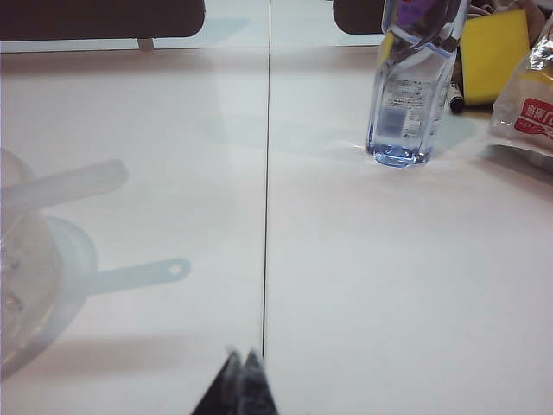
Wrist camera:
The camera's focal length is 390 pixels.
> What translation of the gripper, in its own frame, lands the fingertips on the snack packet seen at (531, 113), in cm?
right 21.8 centimetres / down 2.8 centimetres / forward 27.3 centimetres
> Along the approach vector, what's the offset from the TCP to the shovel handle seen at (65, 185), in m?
0.241 metres
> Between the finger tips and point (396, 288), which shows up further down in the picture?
the finger tips
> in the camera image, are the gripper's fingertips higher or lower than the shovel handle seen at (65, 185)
lower
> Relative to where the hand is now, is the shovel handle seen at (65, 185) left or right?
left
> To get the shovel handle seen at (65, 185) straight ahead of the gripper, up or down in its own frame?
down
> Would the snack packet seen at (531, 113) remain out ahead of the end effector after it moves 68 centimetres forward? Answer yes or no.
no
